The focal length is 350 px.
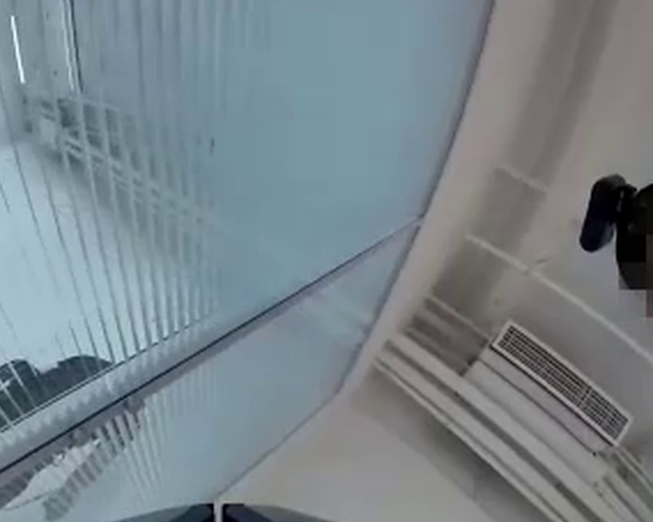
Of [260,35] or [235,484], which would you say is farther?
[235,484]

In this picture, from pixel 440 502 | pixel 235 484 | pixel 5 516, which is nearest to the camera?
pixel 5 516

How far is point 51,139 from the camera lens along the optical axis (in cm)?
22.6

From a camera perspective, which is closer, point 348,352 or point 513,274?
point 348,352

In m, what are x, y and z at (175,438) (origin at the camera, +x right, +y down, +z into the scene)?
(-0.296, 0.361, 0.599)

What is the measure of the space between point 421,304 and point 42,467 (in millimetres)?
2119

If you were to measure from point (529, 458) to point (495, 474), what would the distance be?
320mm

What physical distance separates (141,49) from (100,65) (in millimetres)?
41

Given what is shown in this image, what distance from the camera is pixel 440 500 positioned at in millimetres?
1640

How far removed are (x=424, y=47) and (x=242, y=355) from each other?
0.699 meters

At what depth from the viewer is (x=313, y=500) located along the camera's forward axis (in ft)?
4.651

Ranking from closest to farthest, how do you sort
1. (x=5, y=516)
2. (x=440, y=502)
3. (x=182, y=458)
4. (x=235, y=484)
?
(x=5, y=516), (x=182, y=458), (x=235, y=484), (x=440, y=502)

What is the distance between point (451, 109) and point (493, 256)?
130.5 cm

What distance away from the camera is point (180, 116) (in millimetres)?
327

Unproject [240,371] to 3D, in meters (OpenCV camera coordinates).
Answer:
(-0.175, 0.230, 0.687)

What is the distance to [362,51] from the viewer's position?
0.522 metres

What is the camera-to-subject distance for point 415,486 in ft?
5.446

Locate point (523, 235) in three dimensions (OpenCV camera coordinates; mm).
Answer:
(1065, -163, 1921)

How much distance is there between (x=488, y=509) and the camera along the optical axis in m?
1.673

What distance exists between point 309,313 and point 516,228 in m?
1.581

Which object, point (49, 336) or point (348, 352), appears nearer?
point (49, 336)

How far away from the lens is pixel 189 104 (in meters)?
0.328

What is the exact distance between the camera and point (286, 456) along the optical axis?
1495 mm
